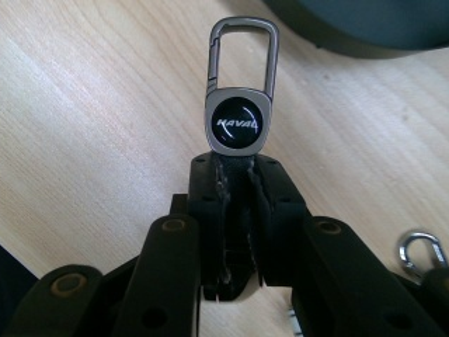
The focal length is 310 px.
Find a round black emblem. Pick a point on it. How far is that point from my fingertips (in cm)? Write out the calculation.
Where the fingertips would meet: pixel (232, 186), depth: about 11.2 cm
Round black emblem: pixel (236, 118), depth: about 8.4 cm
Ahead = object depth - fingertip depth = 8.4 - 11.2 = -2.8 cm
Right of the fingertips: about -0.1 cm
Down from the fingertips: about -2.0 cm
Straight-line distance = sqrt(ahead^2 + right^2 + down^2) = sqrt((-2.8)^2 + (-0.1)^2 + (-2.0)^2) = 3.4 cm
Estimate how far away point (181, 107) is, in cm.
16.0
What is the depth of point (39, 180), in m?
0.168
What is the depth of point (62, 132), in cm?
16.3
